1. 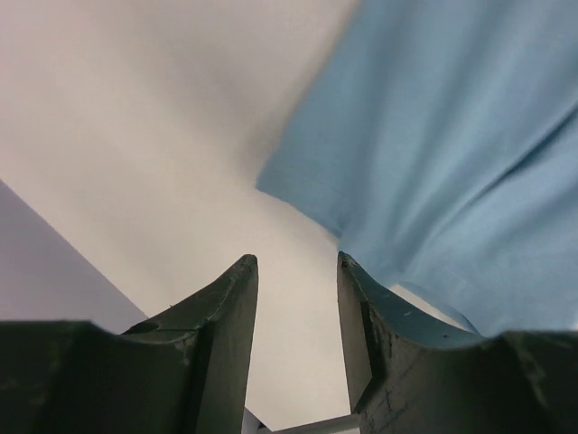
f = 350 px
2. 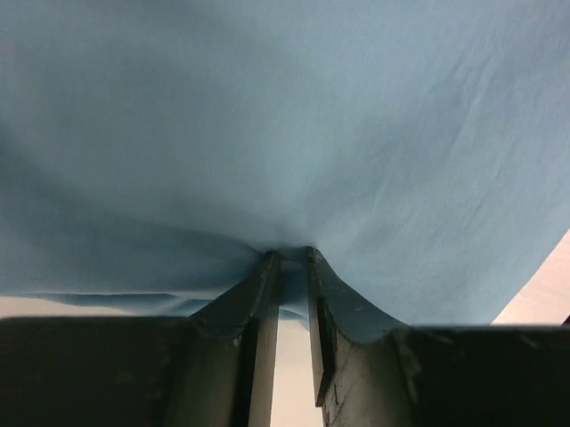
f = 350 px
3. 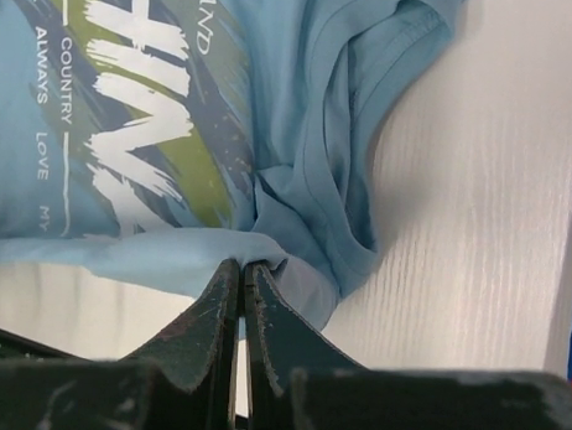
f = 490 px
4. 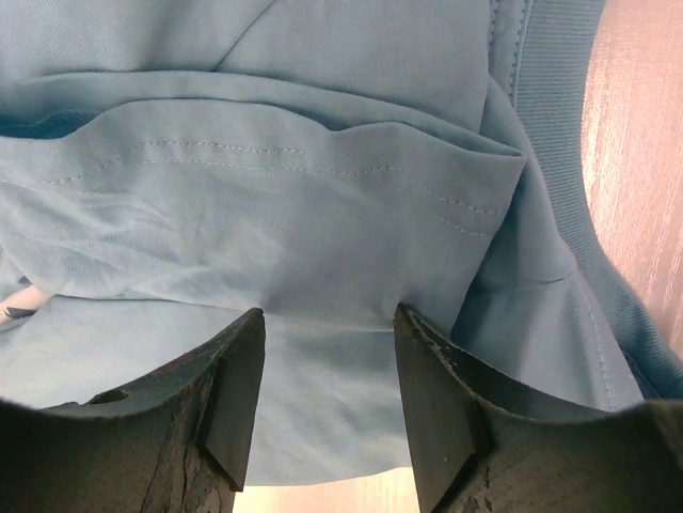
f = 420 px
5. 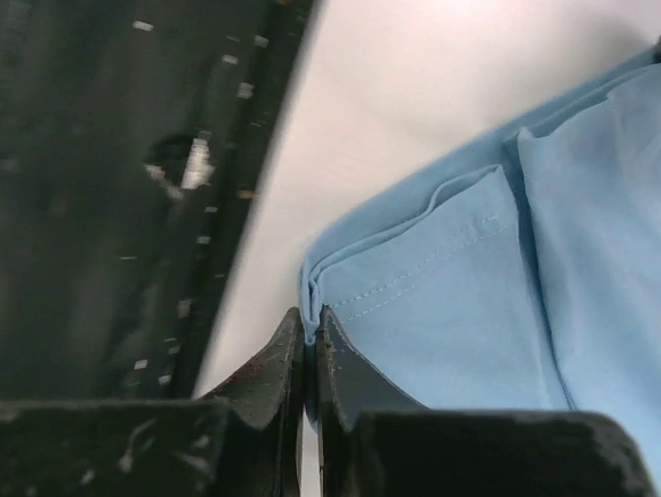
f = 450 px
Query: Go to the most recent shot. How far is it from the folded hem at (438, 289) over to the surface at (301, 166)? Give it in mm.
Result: 71 millimeters
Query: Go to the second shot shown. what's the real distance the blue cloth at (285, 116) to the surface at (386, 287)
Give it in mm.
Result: 98 millimeters
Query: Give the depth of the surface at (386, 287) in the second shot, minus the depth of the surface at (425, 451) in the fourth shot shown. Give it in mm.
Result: 67 millimeters
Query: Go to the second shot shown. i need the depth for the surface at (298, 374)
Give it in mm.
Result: 188 millimeters
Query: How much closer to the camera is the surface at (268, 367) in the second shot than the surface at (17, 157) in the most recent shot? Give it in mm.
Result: 24 millimeters
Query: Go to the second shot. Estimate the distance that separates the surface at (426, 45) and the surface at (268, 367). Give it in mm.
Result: 113 millimeters
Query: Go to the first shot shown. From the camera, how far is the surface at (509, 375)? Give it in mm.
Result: 32 millimeters
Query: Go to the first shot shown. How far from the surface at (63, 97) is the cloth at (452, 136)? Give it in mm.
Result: 255 millimeters
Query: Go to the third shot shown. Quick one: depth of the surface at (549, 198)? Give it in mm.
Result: 276 millimeters
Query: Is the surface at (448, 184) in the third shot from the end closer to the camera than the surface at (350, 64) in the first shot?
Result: no
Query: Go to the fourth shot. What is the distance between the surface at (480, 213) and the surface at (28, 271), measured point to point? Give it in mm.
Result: 164 millimeters
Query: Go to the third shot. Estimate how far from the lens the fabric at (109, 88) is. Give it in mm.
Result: 391 millimeters
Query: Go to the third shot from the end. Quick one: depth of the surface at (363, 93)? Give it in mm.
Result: 304 millimeters
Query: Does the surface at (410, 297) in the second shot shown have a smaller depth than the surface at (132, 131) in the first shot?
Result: yes
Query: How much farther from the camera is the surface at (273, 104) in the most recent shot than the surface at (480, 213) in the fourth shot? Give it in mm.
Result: 20 millimeters
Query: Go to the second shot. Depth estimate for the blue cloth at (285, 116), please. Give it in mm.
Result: 119 millimeters
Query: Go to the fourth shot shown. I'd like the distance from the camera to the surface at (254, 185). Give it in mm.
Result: 132 millimeters
